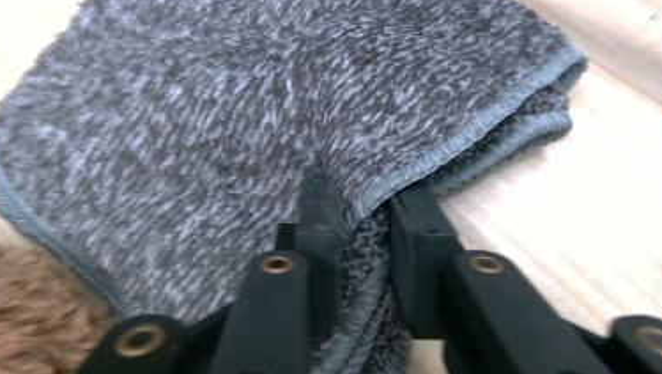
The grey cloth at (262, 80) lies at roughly 10.2 cm from the camera.
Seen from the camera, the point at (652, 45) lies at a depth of 12.1 cm.
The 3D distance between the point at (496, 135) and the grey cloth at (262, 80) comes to 6.1 cm.
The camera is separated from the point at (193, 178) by 9.8 cm.
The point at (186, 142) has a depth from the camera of 10.2 cm.
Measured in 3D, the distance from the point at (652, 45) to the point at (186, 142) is 14.5 cm.
